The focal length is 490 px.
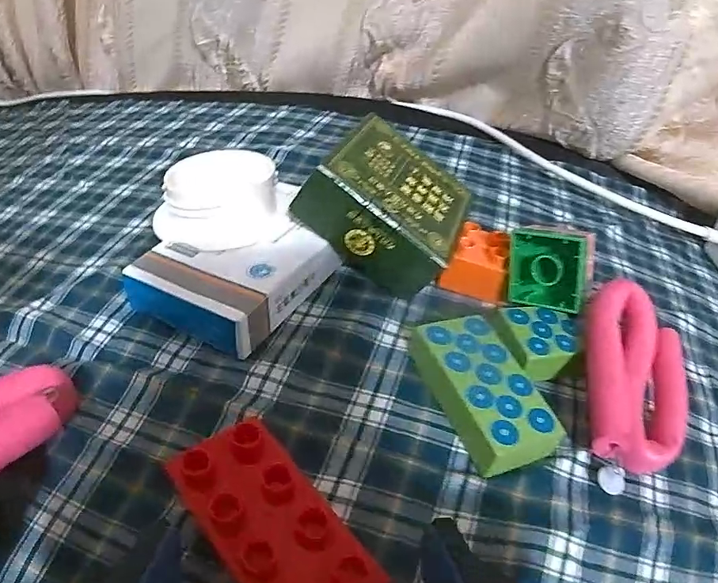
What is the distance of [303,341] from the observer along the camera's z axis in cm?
18.7

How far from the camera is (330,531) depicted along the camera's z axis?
110mm

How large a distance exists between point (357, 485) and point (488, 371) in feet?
0.200

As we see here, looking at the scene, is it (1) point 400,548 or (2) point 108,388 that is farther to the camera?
(2) point 108,388

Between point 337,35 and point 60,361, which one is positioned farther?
point 337,35

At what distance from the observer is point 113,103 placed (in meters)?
0.446

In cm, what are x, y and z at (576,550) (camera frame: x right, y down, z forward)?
(7.2, 7.7, 12.8)

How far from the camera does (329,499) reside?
0.137 m

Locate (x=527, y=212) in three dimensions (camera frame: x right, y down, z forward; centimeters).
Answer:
(10.8, -5.4, 30.0)

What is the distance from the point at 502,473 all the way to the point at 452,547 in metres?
0.064

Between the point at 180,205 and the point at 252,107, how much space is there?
254mm

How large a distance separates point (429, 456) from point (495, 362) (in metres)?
0.042

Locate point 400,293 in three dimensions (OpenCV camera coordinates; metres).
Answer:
(0.018, 0.001, 0.212)

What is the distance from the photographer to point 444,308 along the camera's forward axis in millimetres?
214

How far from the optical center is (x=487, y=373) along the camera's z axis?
165 millimetres

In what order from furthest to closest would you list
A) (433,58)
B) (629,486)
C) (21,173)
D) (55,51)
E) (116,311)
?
1. (55,51)
2. (433,58)
3. (21,173)
4. (116,311)
5. (629,486)

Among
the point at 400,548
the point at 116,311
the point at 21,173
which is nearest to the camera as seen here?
the point at 400,548

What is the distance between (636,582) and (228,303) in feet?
0.571

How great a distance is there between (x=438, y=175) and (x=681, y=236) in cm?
23.6

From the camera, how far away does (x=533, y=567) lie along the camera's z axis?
0.404 ft

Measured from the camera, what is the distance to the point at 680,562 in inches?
4.93

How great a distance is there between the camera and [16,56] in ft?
1.442

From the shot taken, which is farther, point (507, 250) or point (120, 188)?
point (120, 188)
